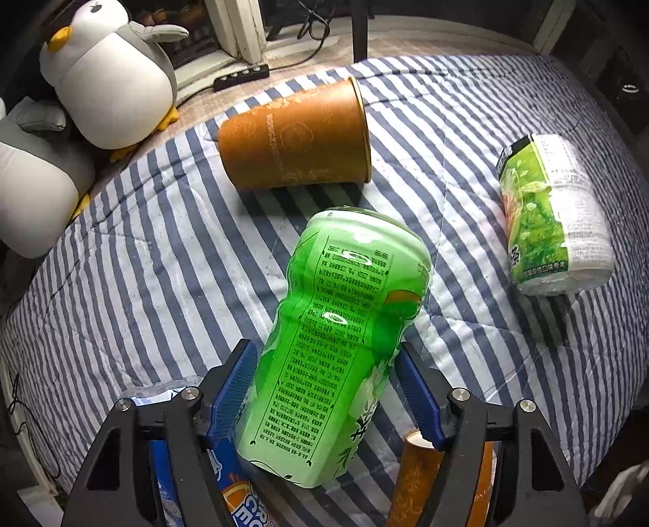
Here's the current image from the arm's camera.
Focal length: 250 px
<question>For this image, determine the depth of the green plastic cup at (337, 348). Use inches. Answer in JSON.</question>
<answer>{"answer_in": 3.8}</answer>
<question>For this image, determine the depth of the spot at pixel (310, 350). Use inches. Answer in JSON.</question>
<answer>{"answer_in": 3.9}</answer>
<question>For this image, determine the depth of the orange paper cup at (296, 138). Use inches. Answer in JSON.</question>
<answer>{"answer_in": 4.6}</answer>
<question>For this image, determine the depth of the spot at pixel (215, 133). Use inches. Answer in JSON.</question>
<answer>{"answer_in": 7.1}</answer>
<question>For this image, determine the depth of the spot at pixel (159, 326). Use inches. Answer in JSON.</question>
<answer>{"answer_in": 6.0}</answer>
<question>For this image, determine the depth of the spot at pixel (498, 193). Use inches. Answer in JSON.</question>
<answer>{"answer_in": 6.8}</answer>
